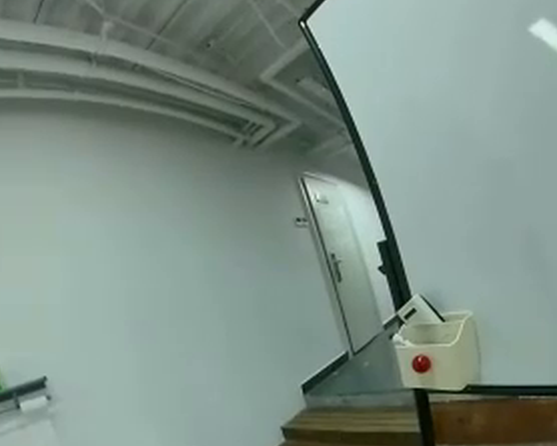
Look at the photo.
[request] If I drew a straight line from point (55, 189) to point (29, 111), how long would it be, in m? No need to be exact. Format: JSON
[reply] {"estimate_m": 0.5}
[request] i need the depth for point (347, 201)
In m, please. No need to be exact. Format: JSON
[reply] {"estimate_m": 4.2}
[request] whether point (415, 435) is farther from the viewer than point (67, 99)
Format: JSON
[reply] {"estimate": false}
